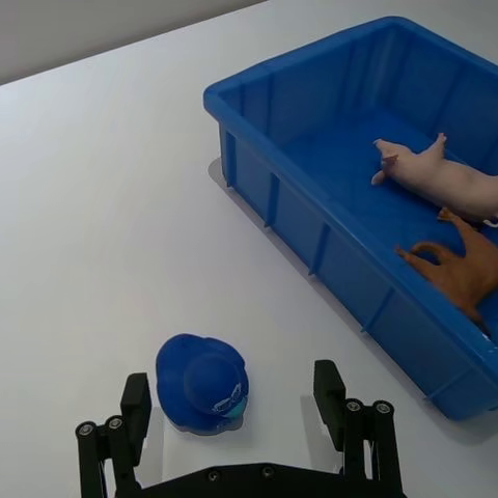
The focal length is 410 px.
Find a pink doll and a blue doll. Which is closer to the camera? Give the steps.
Pink doll: at (444, 178), depth ≈ 26.4 cm
Blue doll: at (201, 382), depth ≈ 18.1 cm
Depths: 18.1 < 26.4
Answer: blue doll
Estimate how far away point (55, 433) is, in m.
0.206
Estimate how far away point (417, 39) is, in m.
0.296
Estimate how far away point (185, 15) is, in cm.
46.1
